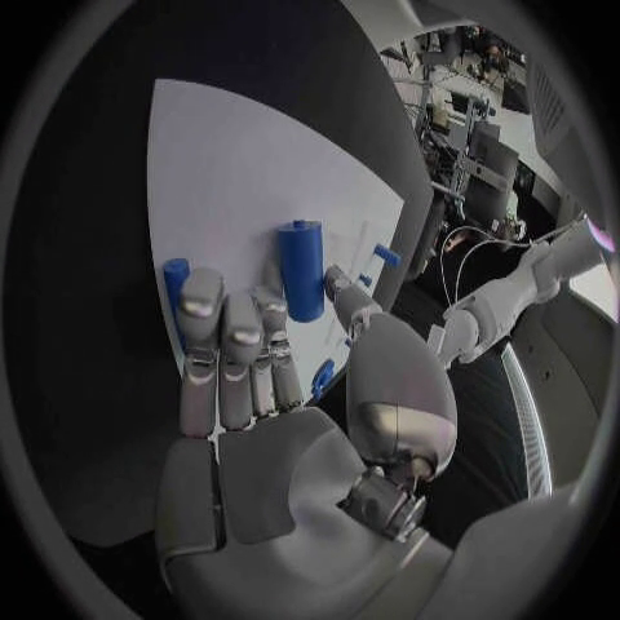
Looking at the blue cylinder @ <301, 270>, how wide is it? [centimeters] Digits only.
3.4

